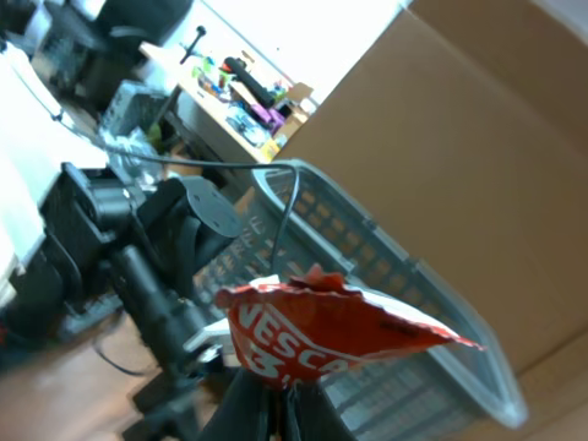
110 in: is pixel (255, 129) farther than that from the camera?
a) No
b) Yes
a)
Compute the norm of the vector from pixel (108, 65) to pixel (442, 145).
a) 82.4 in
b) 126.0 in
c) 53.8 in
a)
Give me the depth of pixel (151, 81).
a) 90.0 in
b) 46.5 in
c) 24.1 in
a)
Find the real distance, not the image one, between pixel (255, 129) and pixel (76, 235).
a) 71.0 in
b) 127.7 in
a)
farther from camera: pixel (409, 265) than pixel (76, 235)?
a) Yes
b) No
a)
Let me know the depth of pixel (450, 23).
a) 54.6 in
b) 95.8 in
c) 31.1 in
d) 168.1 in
c)
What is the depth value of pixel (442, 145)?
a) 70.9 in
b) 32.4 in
b)
